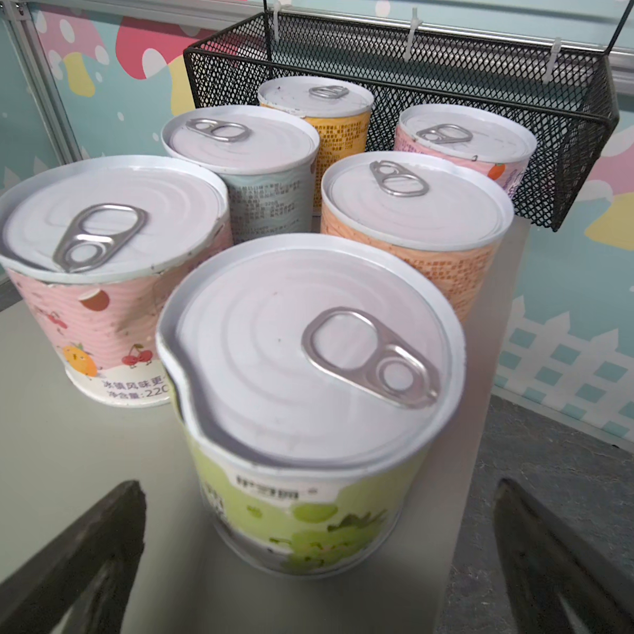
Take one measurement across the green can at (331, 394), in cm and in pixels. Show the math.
Real size ~ 6.4 cm
Opposite edges: (187, 441), (465, 352)
Apparent size = sqrt((465 - 187)**2 + (441 - 352)**2) = 292 px
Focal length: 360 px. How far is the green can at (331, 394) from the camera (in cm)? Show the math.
Distance = focal length * real size / apparent size = 360 * 6.4 / 292 = 7.9 cm
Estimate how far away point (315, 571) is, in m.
0.101
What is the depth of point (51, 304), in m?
0.104
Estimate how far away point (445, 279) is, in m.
0.126
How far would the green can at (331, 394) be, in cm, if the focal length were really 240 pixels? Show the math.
Distance = focal length * real size / apparent size = 240 * 6.4 / 292 = 5.3 cm
